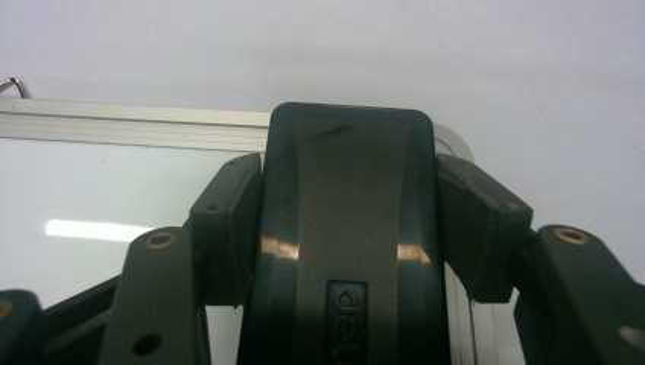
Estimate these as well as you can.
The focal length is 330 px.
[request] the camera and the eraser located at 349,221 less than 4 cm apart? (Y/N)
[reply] N.
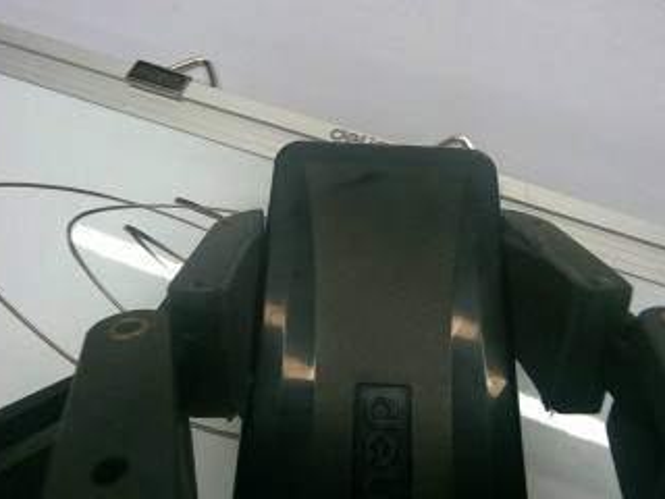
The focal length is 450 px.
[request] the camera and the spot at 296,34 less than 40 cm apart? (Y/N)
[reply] Y.
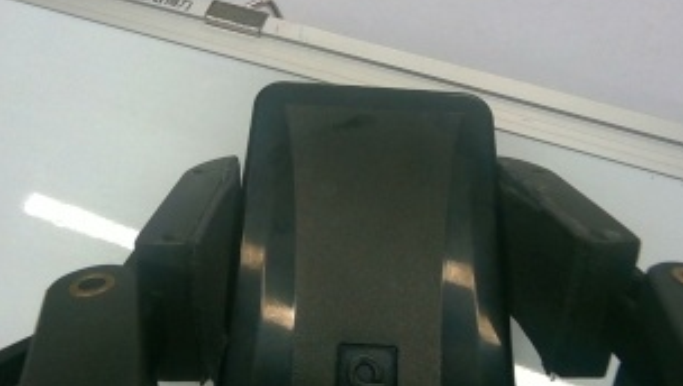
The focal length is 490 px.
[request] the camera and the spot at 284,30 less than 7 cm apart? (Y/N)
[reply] N.
